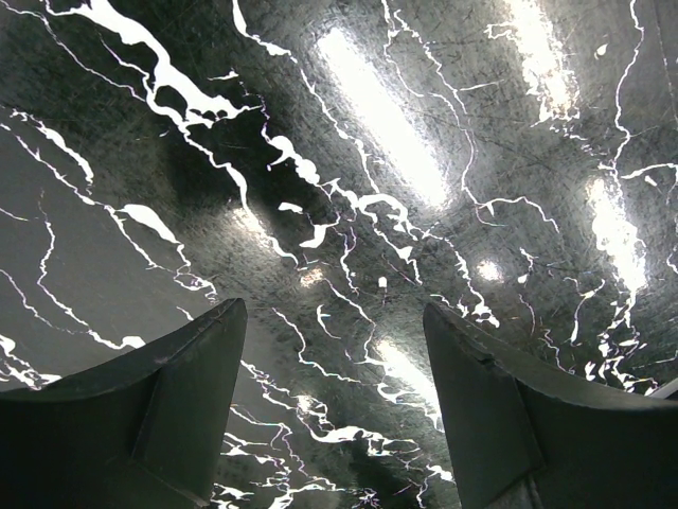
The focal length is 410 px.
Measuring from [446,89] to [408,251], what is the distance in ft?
0.273

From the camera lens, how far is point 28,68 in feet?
0.497

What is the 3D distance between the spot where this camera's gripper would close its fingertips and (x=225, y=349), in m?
0.042

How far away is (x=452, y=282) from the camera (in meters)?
0.241

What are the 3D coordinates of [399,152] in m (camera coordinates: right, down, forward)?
(0.028, -0.051, 0.198)

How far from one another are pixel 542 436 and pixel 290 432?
0.232 m

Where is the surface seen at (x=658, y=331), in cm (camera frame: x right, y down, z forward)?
(23.8, 5.5, 30.6)

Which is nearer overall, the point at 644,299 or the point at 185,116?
the point at 185,116

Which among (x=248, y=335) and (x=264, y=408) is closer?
(x=248, y=335)

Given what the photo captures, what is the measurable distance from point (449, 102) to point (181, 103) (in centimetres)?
11.9

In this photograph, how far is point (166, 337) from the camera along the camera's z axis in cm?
10.4

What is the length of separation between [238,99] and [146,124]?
39 mm

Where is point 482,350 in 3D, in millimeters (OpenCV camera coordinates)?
(34, 22, 99)

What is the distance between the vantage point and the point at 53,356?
0.208 meters

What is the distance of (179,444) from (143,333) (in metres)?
0.140

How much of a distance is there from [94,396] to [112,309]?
0.533 feet

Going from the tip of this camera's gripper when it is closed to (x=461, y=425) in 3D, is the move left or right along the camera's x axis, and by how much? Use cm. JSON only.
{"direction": "right", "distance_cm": 3.4}

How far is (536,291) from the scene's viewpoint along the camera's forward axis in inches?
10.21

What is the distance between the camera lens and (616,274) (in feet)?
0.878

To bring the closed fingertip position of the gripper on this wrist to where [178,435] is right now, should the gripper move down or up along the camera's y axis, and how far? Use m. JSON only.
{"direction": "down", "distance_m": 0.020}

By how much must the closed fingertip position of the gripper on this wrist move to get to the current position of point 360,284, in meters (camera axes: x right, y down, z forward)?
(0.013, -0.005, 0.079)

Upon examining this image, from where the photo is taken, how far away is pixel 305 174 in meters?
0.193

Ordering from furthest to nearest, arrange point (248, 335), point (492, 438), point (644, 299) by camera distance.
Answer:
1. point (644, 299)
2. point (248, 335)
3. point (492, 438)

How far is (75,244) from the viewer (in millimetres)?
185

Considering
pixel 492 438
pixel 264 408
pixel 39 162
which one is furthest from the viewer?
pixel 264 408

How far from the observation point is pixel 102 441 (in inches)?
2.43

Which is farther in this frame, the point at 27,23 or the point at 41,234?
the point at 41,234
